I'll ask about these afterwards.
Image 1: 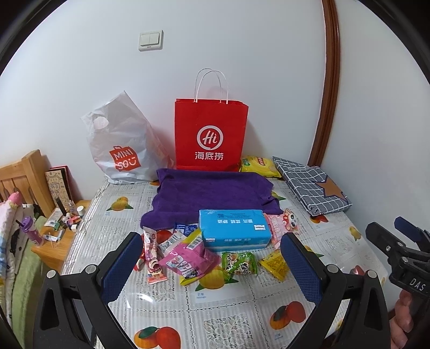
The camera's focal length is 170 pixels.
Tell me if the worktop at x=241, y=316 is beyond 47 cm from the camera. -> nope
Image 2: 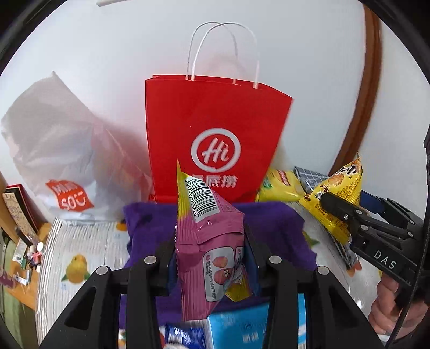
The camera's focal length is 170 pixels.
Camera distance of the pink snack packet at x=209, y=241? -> 8.6 cm
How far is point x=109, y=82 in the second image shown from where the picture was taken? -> 24.5 cm
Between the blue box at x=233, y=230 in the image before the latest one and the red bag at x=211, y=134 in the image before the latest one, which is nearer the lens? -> the blue box
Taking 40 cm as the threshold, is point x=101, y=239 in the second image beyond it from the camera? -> nope
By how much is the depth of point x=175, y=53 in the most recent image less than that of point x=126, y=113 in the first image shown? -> 13.0 cm
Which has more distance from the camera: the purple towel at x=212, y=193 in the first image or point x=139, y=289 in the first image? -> the purple towel at x=212, y=193 in the first image
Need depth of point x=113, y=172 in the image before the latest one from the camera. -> 48.5 cm
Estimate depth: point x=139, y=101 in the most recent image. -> 29.3 cm
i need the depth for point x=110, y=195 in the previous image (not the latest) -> 46.7 cm
